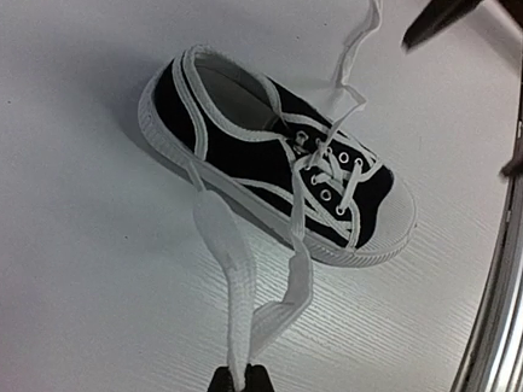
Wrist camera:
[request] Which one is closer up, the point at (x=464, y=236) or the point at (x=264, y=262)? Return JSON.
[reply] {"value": "point at (x=264, y=262)"}
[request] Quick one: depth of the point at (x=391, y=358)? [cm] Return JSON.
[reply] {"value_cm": 34.8}
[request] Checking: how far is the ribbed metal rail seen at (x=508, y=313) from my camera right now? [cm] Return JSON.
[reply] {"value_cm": 39.9}
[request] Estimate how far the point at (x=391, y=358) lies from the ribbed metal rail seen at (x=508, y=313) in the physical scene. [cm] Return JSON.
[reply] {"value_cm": 16.8}
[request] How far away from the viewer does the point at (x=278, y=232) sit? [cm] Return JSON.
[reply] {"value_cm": 32.1}
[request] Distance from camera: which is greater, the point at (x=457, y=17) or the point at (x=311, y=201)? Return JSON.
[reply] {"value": "point at (x=311, y=201)"}
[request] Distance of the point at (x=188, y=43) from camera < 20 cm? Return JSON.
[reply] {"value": false}
